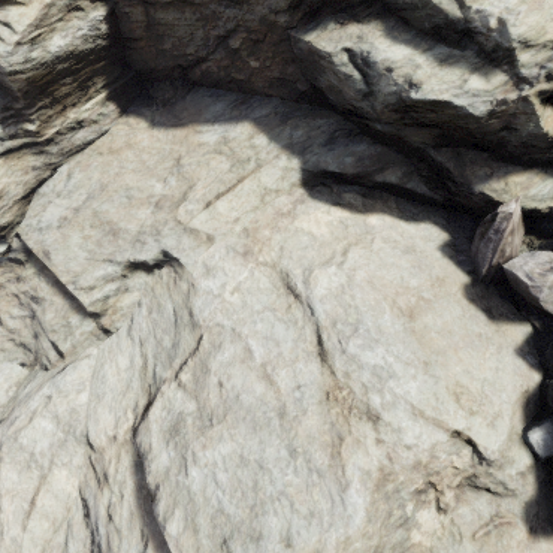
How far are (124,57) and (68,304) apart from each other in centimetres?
328

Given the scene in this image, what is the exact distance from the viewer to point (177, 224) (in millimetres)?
5837

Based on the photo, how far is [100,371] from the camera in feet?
20.7

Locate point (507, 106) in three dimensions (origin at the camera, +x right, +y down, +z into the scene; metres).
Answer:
(2.03, -1.50, 3.95)

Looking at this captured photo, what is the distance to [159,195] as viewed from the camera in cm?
593

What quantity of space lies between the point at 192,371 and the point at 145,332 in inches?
42.0

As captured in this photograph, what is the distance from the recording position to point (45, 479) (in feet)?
20.5

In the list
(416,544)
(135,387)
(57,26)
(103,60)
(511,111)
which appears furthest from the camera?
(135,387)

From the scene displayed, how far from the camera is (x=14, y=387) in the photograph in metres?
7.10

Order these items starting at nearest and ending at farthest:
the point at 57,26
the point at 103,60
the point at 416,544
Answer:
the point at 416,544
the point at 57,26
the point at 103,60

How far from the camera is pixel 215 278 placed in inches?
218

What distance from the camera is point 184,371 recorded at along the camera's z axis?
5412 mm

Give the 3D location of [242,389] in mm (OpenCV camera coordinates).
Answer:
(-321, 1051, 4922)

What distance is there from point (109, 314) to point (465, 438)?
4372 mm

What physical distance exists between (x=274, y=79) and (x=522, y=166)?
2.92 meters

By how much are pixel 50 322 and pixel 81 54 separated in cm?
351

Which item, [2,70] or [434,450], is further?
[2,70]

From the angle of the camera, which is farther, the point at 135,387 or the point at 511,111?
the point at 135,387

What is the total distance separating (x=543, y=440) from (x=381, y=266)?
206 centimetres

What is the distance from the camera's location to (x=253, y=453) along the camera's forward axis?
4.60m

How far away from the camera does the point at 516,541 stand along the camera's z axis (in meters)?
4.22

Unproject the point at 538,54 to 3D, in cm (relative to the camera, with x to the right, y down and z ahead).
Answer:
(213, -180, 358)
